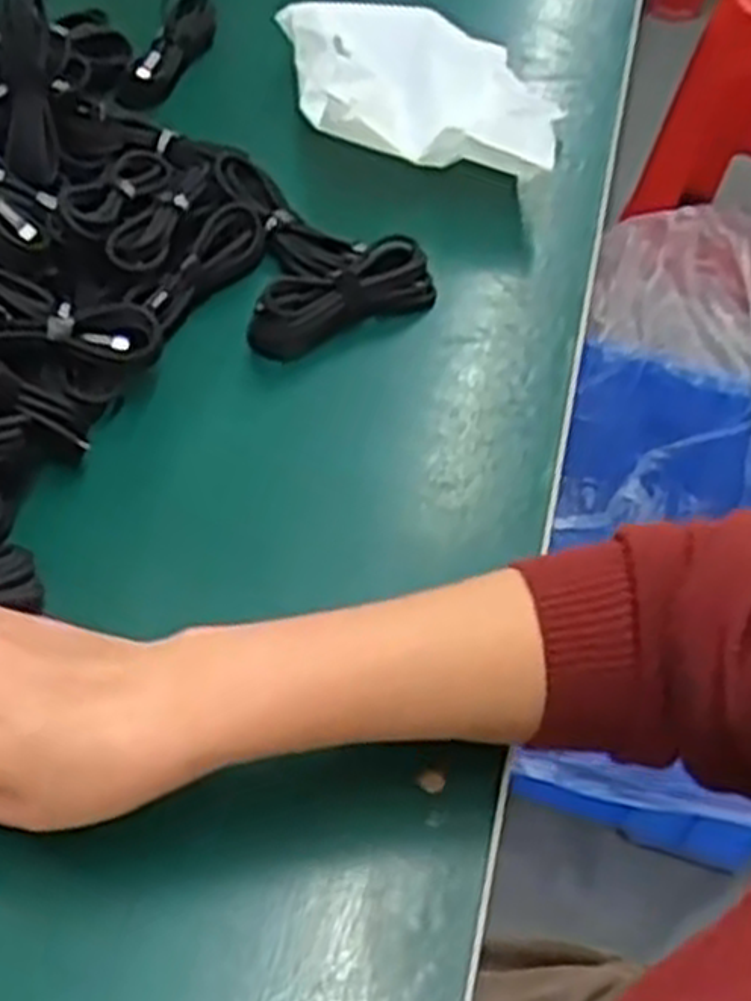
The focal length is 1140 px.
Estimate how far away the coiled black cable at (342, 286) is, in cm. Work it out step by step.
Endpoints: (246, 333), (428, 264)
Real size ~ 10.5 cm
Apparent size = sqrt((428 - 246)**2 + (333 - 264)**2) = 195 px
Depth = focal length * real size / apparent size = 1140 * 10.5 / 195 = 61.4 cm
